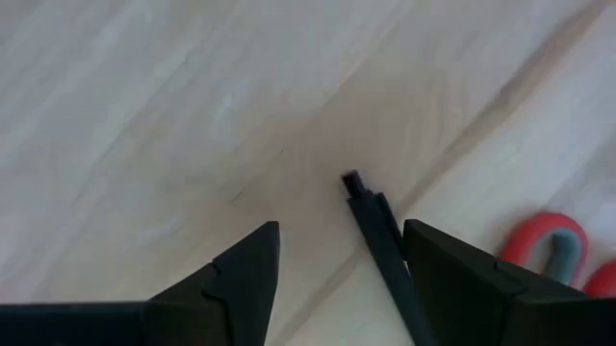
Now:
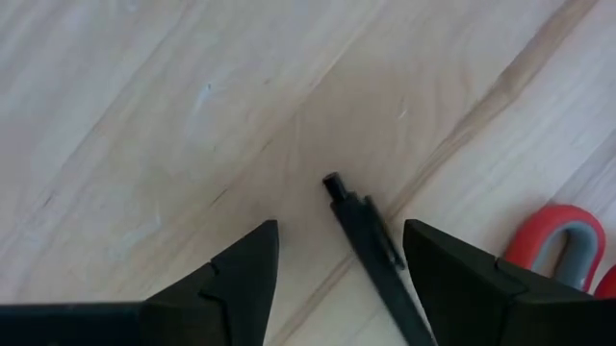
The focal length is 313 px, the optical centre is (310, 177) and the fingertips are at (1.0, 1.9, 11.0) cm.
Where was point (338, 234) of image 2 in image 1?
[353, 228]
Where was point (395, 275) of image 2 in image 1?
[399, 267]
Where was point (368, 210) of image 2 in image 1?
[380, 207]
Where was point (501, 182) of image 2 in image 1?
[499, 188]
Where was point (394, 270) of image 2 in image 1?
[402, 263]
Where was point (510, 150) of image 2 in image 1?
[507, 161]
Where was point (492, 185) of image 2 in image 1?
[490, 191]
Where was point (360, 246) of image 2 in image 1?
[372, 240]
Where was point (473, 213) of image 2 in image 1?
[471, 214]
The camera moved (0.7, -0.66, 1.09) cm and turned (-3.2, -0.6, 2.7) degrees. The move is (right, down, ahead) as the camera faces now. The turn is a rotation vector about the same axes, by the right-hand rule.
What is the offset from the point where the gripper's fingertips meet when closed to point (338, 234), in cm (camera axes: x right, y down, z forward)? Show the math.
Match in image 1: (353, 228)
Lens distortion: small
With the camera's turn undone = (353, 228) rotated by (3.2, 0.6, -2.7) degrees = (358, 208)
Shift in y = 208 − 234 = -26 px
Pixels from centre = 208 − 177 = 31 px
Depth = (focal length × move down − pixels from centre × move ahead) / shift = (313 × (-0.66) − 31 × 1.09) / (-26) = (-206.58 − 33.79) / (-26) = -240.37 / (-26) = 9.2 cm
Right of the camera = (x − centre x) × depth / focal length = (338 − 310) × 9.2 / 313 = 0.8 cm
Down from the camera = (y − centre y) × depth / focal length = (234 − 177) × 9.2 / 313 = 1.7 cm
Offset = (right, down, depth) − fingertips = (0.8, 1.7, 9.2) − (1.0, 1.9, 11.0) = (-0.2, -0.2, -1.8) cm
If I closed now, would that point be between the fingertips? yes
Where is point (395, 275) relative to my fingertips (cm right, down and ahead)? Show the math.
Match in image 1: (399, 267)
Lens distortion: small
With the camera's turn undone = (399, 267) rotated by (3.2, 0.6, -2.7) degrees = (405, 244)
Shift in y = 244 − 275 = -31 px
Pixels from centre = 244 − 177 = 67 px
Depth = (focal length × move down − pixels from centre × move ahead) / shift = (313 × (-0.66) − 67 × 1.09) / (-31) = (-206.58 − 73.03) / (-31) = -279.61 / (-31) = 9.0 cm
Right of the camera = (x − centre x) × depth / focal length = (395 − 310) × 9.0 / 313 = 2.4 cm
Down from the camera = (y − centre y) × depth / focal length = (275 − 177) × 9.0 / 313 = 2.8 cm
Offset = (right, down, depth) − fingertips = (2.4, 2.8, 9.0) − (1.0, 1.9, 11.0) = (1.4, 0.9, -2.0) cm
If I closed now, would that point be between the fingertips? yes
